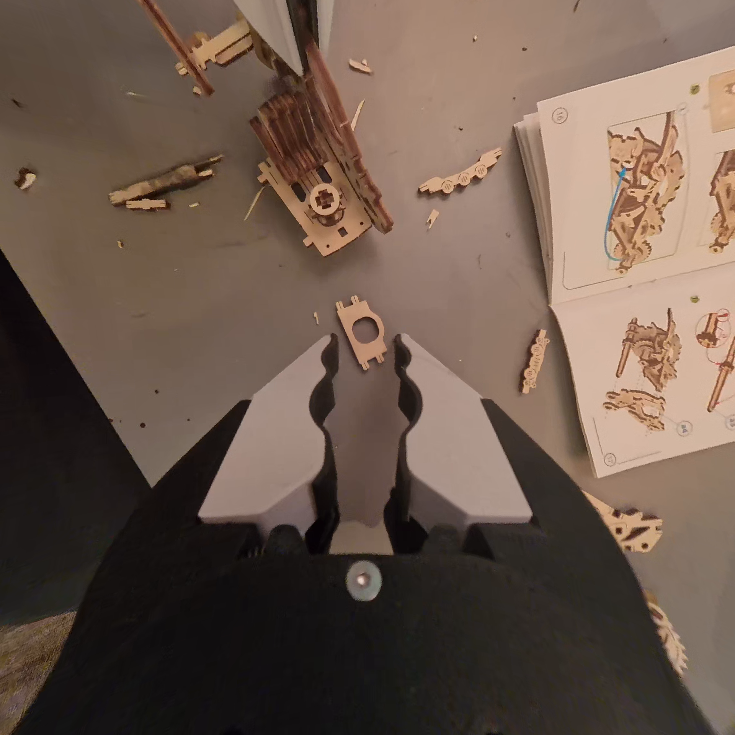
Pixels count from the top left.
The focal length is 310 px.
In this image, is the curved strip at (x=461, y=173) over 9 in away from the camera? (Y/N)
N
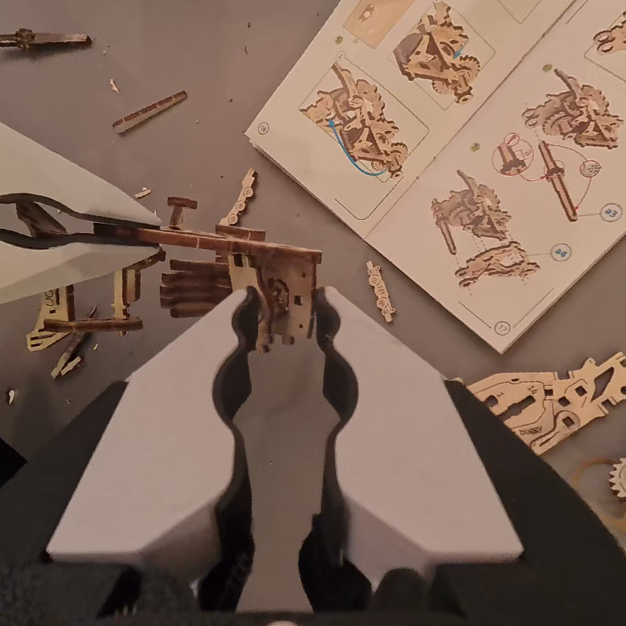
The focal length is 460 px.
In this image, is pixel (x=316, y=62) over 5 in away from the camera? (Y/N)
Y
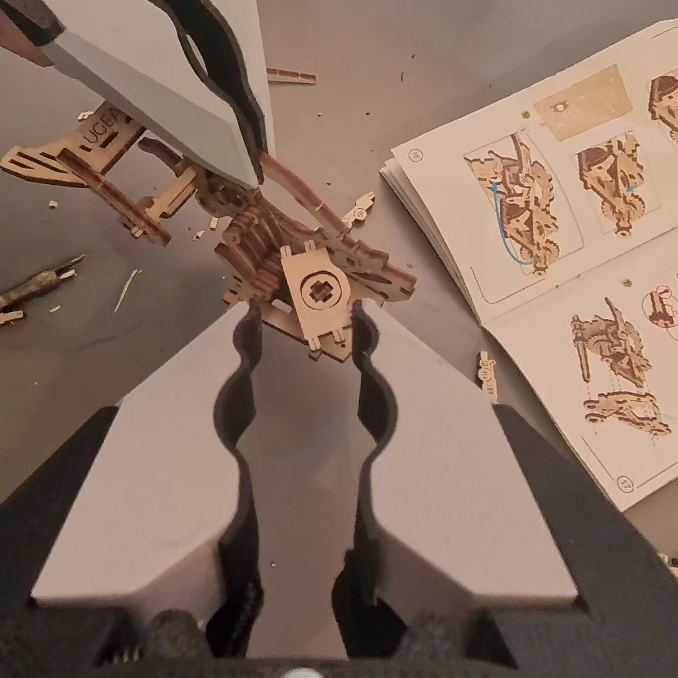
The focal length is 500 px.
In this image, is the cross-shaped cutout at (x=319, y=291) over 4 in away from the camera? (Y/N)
Y
